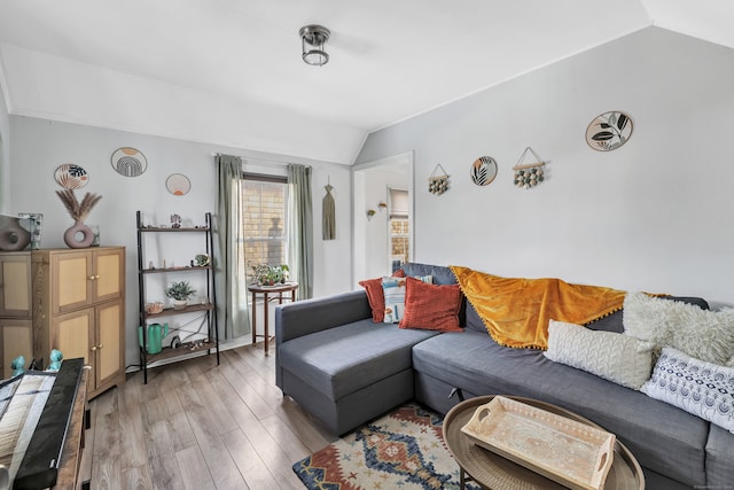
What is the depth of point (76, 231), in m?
2.43
